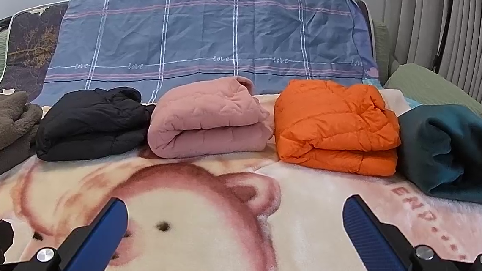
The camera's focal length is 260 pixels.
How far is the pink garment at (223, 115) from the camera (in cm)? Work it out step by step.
True size ≈ 19.9 cm
Edges: (150, 122), (268, 111)
Apparent size = √((268 − 150)² + (122 − 111)²) = 119 px
Distance = focal length × true size ÷ apparent size = 260 × 19.9 ÷ 119 = 43.5 cm
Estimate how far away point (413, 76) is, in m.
0.967
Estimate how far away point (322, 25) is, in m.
1.087
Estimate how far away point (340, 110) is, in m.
0.438
